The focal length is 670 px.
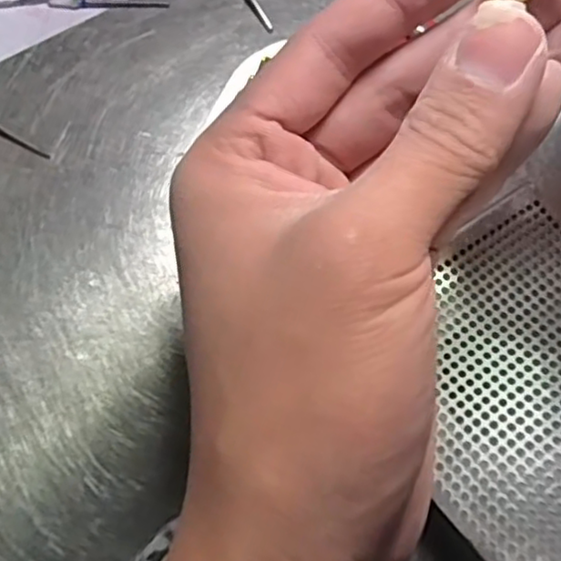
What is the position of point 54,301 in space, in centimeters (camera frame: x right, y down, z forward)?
(-7.7, 0.6, 23.2)

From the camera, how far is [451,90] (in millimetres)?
136

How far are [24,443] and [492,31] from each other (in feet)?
0.60

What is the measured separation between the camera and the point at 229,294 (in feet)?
0.45

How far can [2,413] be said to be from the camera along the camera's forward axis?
0.732ft

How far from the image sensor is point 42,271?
0.23 m

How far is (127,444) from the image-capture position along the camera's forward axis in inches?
8.86

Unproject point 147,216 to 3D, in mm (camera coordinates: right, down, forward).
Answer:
(-48, -24, 239)

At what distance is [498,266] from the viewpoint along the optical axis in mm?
238

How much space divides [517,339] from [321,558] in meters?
0.12

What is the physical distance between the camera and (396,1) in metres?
0.14

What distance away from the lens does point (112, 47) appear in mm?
253

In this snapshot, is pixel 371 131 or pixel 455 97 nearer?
pixel 455 97

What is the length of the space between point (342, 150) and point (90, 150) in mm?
119

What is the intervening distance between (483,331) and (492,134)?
4.23 inches

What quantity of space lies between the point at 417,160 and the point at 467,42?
0.092 ft

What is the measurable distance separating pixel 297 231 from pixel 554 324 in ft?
0.42

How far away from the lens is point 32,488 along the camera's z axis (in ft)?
0.72

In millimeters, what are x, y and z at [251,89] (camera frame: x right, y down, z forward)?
(-7, -45, 150)

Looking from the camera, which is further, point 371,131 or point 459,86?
point 371,131
